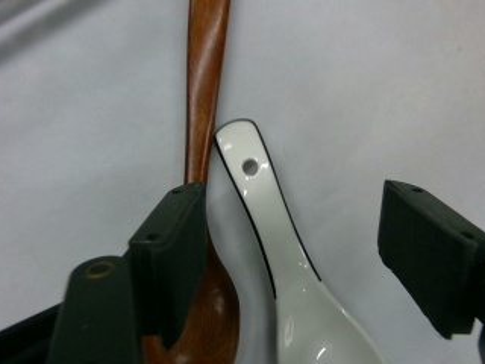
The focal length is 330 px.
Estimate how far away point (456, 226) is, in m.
0.07
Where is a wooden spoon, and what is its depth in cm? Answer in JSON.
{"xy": [206, 343], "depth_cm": 10.7}
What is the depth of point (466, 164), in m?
0.14
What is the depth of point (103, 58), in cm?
12.6
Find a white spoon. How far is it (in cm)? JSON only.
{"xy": [322, 335], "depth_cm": 13.4}
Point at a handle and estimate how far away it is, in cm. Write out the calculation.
Pixel: (206, 49)
Edge pixels: (186, 90), (218, 92)
Span in the image = sqrt((218 - 186)^2 + (92 - 90)^2) = 32 px
Real span: about 1.2 cm
Depth = focal length * real span / span in the image = 330 * 1.2 / 32 = 12.4 cm
